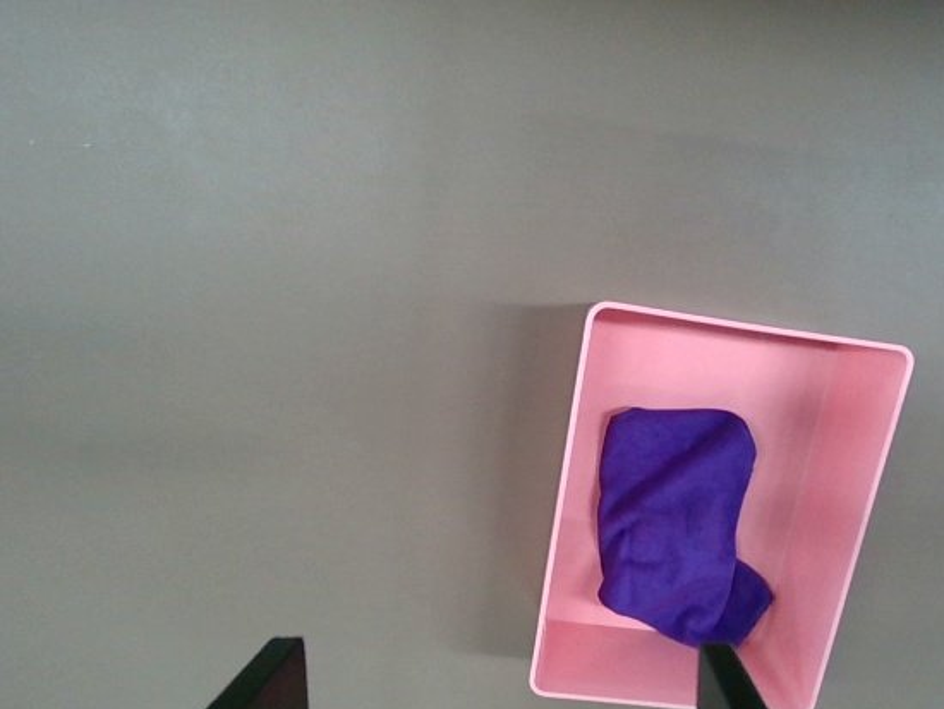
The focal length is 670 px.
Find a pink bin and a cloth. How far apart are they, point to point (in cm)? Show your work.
Pink bin: pixel (843, 496), depth ≈ 53.9 cm
Cloth: pixel (675, 514), depth ≈ 58.5 cm
Difference in the image plane ≈ 13.1 cm
Depth difference = 58.5 - 53.9 = 4.6 cm
Total distance = √(difference in the image plane² + depth difference²) = √(13.1² + 4.6²) = 13.9 cm
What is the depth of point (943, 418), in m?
0.598
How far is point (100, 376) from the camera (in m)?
0.560
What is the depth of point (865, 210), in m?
0.549
